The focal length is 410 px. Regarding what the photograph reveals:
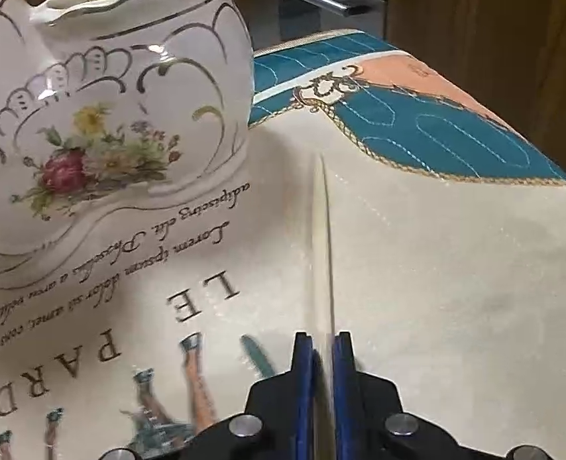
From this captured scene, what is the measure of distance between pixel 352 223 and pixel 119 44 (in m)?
0.113

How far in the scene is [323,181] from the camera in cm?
18.4

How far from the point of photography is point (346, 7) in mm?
632

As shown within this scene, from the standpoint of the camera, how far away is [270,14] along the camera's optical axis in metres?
0.967

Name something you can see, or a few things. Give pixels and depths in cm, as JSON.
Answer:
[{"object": "white floral twin-pot holder", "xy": [59, 113], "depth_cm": 12.5}, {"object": "printed tablecloth", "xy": [457, 265], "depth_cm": 14.7}, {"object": "cream chopstick", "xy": [325, 245], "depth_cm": 15.9}]

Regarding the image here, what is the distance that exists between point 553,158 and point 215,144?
0.471 m

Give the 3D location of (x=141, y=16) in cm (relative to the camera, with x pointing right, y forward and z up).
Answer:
(-4.8, 11.6, 7.0)

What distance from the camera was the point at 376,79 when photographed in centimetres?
23.9

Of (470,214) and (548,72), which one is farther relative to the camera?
(548,72)

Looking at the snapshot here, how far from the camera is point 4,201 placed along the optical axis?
123 millimetres

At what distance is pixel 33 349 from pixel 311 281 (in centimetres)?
11.5

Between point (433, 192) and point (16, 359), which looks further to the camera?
point (433, 192)

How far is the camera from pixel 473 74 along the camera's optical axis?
1.657ft

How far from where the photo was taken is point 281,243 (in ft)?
0.533

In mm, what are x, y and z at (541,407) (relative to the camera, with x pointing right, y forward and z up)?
(84, 105, -58)

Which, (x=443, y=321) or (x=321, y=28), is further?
(x=321, y=28)

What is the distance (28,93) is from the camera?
114 millimetres

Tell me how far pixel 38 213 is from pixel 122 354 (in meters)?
0.064
